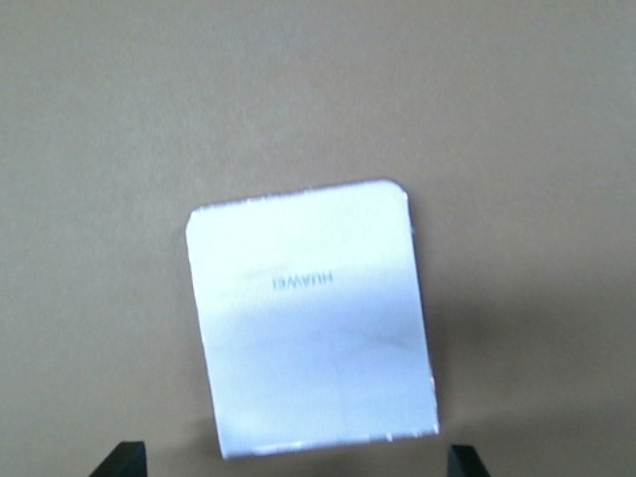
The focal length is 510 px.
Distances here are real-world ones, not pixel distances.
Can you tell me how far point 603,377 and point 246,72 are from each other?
16.9 centimetres

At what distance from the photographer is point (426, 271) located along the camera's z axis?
0.598 ft

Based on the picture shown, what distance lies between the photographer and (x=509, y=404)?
17.9 centimetres

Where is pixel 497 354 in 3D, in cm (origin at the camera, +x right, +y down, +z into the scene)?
(6.5, 4.2, 18.0)

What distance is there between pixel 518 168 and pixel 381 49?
0.212 ft

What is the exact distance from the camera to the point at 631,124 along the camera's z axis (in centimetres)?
17.9

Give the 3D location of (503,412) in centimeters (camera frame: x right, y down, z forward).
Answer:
(6.7, 6.3, 17.9)

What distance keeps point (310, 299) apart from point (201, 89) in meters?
0.086

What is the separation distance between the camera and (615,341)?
0.581 ft

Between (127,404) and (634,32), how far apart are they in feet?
0.743

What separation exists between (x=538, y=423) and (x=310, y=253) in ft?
0.340

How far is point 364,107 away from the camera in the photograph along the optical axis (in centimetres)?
18.5

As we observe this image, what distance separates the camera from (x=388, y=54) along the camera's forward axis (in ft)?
0.608

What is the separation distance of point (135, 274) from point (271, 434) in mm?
76

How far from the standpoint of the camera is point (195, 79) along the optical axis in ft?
0.621

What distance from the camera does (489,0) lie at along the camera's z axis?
184 millimetres

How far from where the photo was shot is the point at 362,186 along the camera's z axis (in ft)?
0.555

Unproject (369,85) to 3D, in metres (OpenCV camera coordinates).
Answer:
(0.019, -0.054, 0.185)
